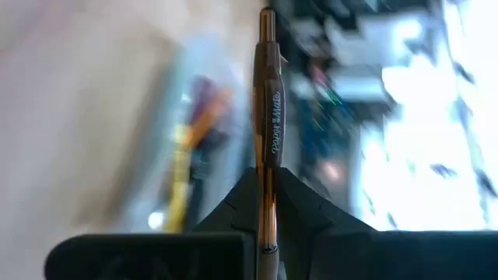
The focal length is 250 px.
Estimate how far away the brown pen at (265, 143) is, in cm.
9.8
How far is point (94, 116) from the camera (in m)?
0.158
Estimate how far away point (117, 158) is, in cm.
17.7
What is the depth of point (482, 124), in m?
2.781
